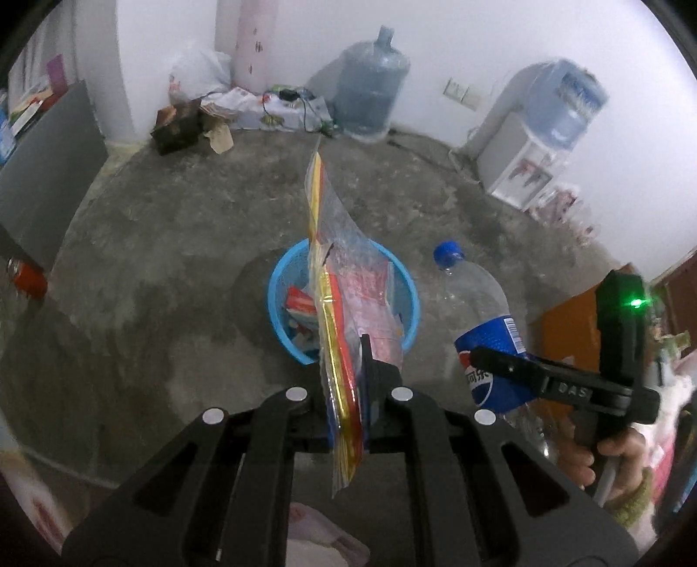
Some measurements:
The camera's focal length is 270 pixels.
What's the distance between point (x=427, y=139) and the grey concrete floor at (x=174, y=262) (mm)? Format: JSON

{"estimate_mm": 1177}

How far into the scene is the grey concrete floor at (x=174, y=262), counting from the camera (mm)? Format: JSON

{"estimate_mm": 588}

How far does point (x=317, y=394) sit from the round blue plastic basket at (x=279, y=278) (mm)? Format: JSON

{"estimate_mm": 358}

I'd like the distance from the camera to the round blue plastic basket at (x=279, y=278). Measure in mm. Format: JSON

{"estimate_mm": 424}

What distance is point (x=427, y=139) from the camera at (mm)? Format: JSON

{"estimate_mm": 1137}

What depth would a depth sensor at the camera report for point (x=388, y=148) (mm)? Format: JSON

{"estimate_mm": 1008}

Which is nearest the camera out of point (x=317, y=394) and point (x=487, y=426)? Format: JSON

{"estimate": "point (x=487, y=426)"}

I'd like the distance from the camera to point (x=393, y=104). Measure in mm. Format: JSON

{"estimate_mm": 912}

